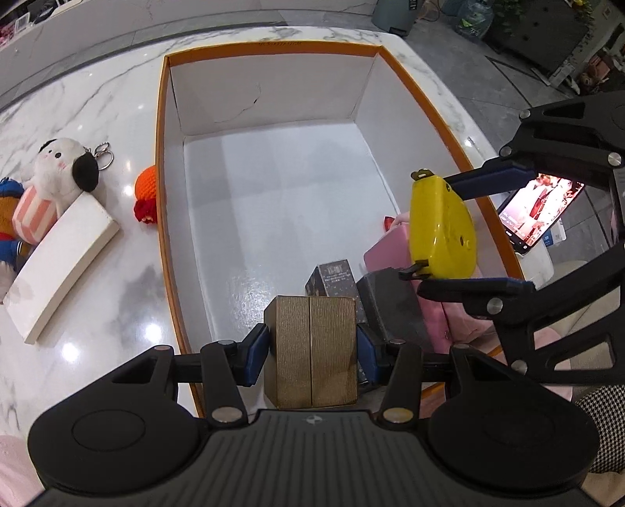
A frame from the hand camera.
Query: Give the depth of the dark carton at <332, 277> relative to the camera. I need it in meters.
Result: Maybe 0.193m.
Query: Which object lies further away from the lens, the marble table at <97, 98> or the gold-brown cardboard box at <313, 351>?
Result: It's the marble table.
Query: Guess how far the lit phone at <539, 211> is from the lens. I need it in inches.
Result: Its depth is about 9.4in.
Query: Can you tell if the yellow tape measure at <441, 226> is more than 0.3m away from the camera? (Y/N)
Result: N
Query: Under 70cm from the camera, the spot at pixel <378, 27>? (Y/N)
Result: N
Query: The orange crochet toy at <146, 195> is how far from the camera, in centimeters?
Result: The orange crochet toy at <146, 195> sits about 22.2cm away.
